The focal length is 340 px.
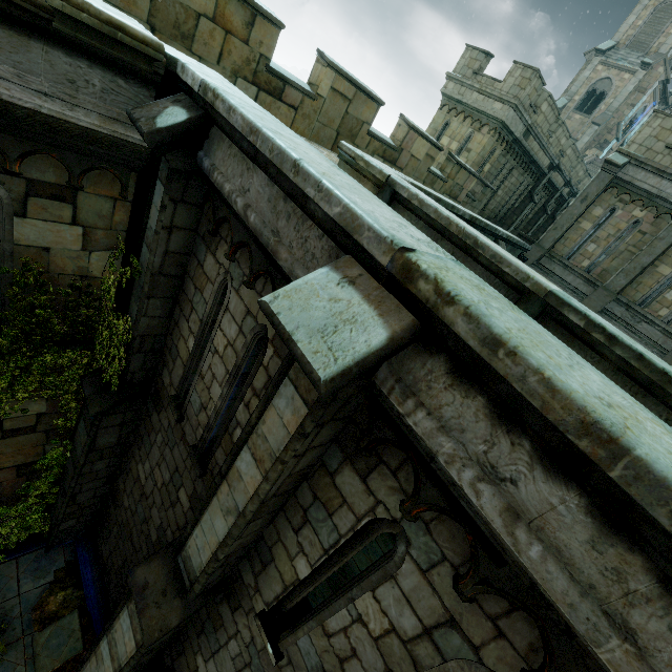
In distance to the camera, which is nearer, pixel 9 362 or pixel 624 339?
pixel 624 339

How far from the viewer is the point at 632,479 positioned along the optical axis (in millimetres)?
1284

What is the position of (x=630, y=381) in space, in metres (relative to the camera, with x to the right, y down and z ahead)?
(3.36, 0.52, 3.83)

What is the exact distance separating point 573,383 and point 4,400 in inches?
305

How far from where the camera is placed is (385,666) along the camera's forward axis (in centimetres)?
263

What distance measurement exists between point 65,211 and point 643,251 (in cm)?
1737

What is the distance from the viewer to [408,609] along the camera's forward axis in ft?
8.11

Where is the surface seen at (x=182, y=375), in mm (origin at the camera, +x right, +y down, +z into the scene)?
(-2370, 607, 5176)

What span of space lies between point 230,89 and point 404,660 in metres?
5.75

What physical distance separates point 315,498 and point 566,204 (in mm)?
30868

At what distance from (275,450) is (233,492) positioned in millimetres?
923

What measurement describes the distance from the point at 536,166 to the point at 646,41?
23.3m

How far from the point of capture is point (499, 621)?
2.02 metres

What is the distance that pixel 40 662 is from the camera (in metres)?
6.60

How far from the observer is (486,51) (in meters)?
15.3

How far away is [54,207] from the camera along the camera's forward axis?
4.33m

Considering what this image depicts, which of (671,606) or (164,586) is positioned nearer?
(671,606)

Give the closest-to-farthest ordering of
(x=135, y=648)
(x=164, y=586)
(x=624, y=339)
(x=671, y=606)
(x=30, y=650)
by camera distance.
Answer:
(x=671, y=606)
(x=624, y=339)
(x=164, y=586)
(x=135, y=648)
(x=30, y=650)

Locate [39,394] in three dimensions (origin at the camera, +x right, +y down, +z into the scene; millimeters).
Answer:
(-5259, 1033, 5957)

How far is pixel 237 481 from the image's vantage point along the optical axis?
125 inches

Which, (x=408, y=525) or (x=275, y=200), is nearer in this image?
(x=408, y=525)

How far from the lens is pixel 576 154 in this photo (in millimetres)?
21125

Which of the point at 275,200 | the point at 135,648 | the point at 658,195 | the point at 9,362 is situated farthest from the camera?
the point at 658,195
